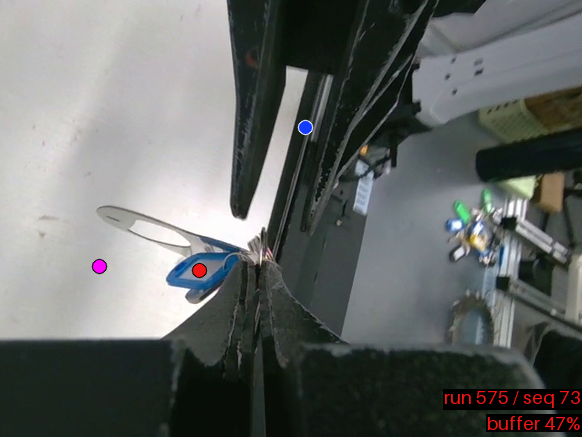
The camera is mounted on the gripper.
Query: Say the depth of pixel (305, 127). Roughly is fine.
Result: 22 in.
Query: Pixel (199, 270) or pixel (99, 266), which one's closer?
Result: Pixel (199, 270).
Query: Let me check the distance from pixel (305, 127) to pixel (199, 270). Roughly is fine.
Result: 17 in.
